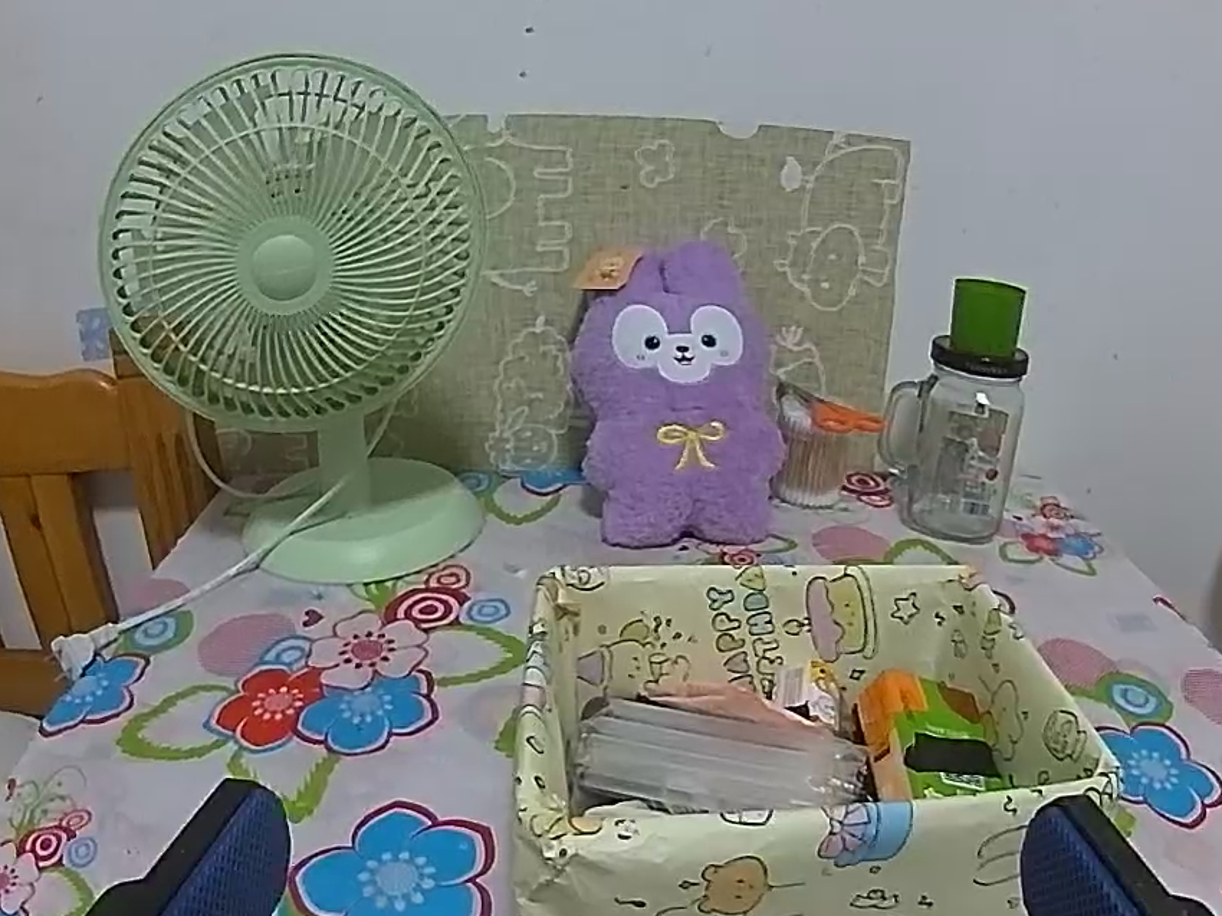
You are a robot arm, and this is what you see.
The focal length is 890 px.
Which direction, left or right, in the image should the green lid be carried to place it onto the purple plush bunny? Left
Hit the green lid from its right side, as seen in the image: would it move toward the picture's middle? Yes
